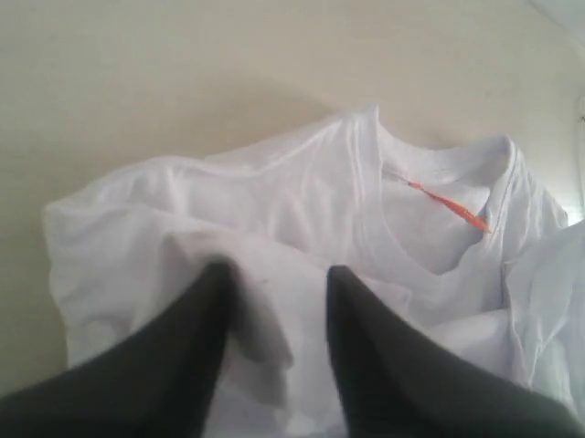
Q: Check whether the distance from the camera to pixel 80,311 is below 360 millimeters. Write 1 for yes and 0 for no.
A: 1
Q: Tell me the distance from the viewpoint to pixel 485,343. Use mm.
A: 314
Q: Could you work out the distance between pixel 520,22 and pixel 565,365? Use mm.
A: 307
